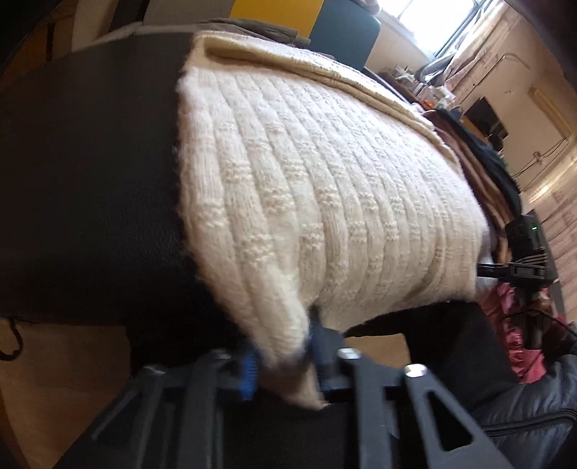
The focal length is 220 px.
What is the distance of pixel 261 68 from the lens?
7.06 inches

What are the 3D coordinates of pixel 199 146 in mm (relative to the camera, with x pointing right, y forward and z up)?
(-42, 96, 52)

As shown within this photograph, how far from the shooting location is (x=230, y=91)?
133 mm

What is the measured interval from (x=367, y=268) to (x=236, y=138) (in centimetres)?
10.3

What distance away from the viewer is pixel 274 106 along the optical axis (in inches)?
5.39

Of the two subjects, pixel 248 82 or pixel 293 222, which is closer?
pixel 293 222

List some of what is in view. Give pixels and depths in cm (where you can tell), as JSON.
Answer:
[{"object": "black leather seat", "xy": [96, 180]}, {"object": "cream ribbed knit sweater", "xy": [317, 180], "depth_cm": 11.4}]

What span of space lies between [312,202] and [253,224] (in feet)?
0.111

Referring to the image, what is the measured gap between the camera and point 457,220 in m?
0.183

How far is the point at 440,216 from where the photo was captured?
16.5 cm

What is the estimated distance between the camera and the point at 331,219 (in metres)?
0.109

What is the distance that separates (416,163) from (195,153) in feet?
0.694

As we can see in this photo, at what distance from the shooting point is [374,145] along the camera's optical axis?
163 mm

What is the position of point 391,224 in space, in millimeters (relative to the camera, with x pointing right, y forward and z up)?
(68, 128, 16)

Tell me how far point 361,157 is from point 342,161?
2.4 centimetres

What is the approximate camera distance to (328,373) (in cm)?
7.2

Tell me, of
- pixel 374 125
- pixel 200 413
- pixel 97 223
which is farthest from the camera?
pixel 374 125

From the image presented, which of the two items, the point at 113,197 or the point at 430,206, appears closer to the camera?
the point at 113,197
